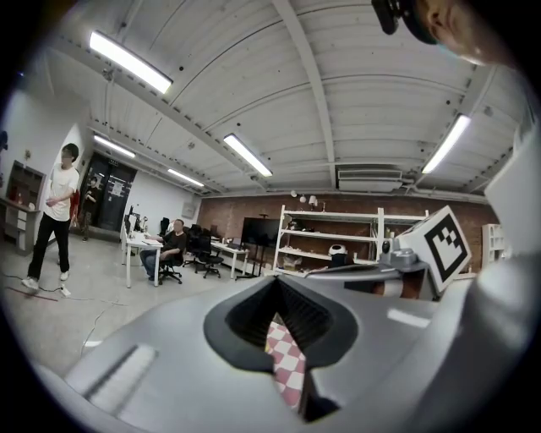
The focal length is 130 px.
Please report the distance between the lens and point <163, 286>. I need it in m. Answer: 1.655 m
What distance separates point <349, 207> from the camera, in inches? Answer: 107.5 in
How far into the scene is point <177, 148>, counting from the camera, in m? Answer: 2.416 m
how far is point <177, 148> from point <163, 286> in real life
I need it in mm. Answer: 2960 mm
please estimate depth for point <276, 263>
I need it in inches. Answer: 106.1 in
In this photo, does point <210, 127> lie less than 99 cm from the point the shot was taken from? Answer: No
